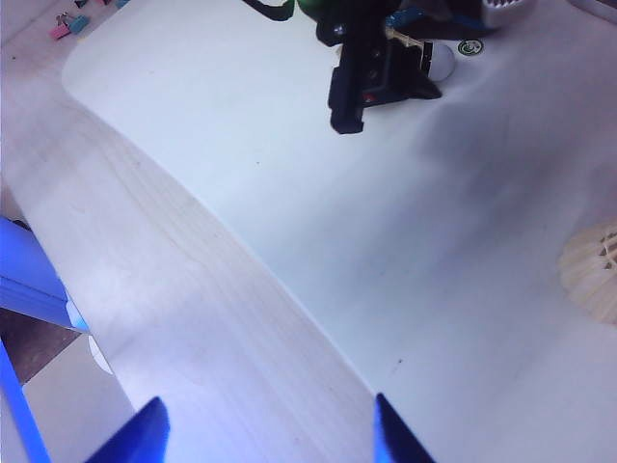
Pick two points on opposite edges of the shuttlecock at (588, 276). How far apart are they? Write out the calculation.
Real span ≈ 4.8 cm
Endpoints: (588, 229), (588, 311)
Span in pixels = 311 - 229 = 82 px
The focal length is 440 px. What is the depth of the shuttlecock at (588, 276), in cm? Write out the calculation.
Distance from the camera = focal length · real span / span in pixels = 440 · 4.8 / 82 = 25.8 cm
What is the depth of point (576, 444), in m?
0.217
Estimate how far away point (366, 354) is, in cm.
26.3
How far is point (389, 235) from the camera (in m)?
0.290
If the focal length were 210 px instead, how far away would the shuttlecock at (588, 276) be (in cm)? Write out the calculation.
Distance from the camera = focal length · real span / span in pixels = 210 · 4.8 / 82 = 12.3 cm
